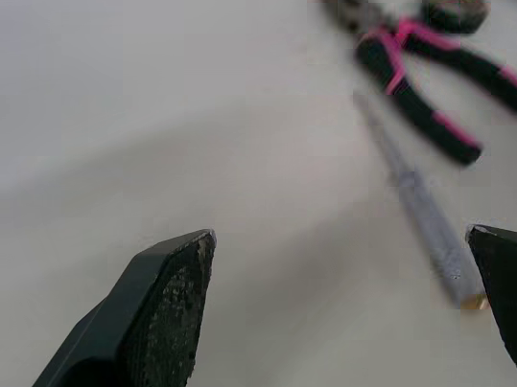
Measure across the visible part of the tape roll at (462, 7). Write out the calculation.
Actual span ≈ 4.2 cm
Endpoints: (422, 7), (488, 7)
Span in pixels = 488 - 422 = 66 px
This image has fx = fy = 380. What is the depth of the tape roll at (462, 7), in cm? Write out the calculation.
Distance from the camera = focal length * actual span / span in pixels = 380 * 4.2 / 66 = 24.2 cm
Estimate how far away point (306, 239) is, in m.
0.153
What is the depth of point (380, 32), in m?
0.213
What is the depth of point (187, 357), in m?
0.078
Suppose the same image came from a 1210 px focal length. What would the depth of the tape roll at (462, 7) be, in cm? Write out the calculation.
Distance from the camera = focal length * actual span / span in pixels = 1210 * 4.2 / 66 = 77.0 cm
